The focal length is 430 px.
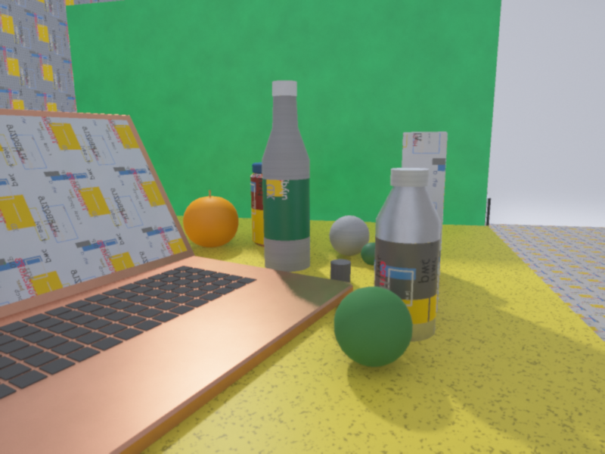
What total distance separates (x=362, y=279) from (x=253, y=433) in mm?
289

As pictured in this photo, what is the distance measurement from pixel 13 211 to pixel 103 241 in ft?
0.297

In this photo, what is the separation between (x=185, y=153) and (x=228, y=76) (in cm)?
20.8

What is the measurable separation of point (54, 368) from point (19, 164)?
25.6 centimetres

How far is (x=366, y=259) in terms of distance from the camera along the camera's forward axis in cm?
55.6

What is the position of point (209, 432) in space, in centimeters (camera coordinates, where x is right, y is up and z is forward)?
(-5.3, -11.6, 24.4)

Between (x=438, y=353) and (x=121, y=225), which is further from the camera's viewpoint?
(x=121, y=225)

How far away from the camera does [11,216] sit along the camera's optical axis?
419 millimetres

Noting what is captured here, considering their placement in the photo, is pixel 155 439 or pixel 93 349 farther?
pixel 93 349

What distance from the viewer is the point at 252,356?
0.307 metres

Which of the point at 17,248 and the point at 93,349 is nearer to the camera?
the point at 93,349

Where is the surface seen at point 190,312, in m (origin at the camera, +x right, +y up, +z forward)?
(-0.100, -0.076, 0.384)

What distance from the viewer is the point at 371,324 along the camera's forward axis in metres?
0.288

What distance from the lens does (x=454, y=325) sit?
1.250ft

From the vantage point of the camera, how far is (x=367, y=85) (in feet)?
2.989

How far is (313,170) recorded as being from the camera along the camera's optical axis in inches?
38.24

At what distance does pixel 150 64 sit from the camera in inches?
39.69
